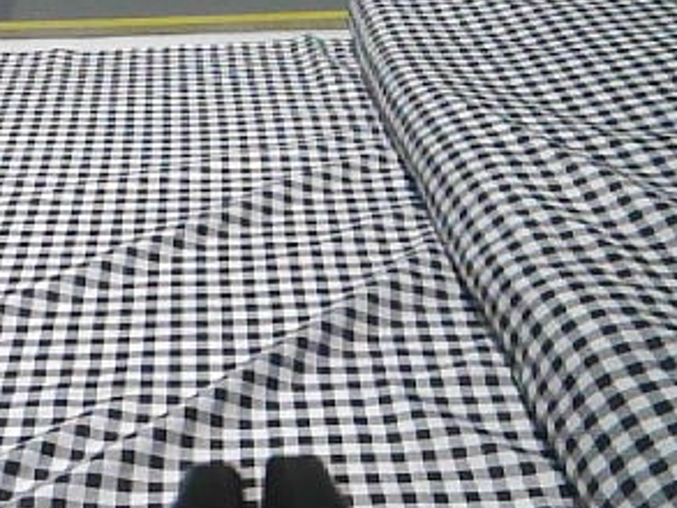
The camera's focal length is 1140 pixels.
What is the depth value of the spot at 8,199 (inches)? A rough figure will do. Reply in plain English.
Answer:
The z-distance from the camera to the spot at 8,199 is 44 in.
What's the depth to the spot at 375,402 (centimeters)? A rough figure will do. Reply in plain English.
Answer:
From the viewpoint of this photo, the spot at 375,402 is 84 cm away.
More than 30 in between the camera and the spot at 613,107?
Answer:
Yes
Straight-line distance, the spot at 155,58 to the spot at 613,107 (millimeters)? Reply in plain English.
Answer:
Straight-line distance, the spot at 155,58 to the spot at 613,107: 606 mm.
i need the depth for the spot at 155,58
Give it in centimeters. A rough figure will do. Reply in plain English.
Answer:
The spot at 155,58 appears at a camera distance of 144 cm.
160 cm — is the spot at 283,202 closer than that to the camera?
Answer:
Yes
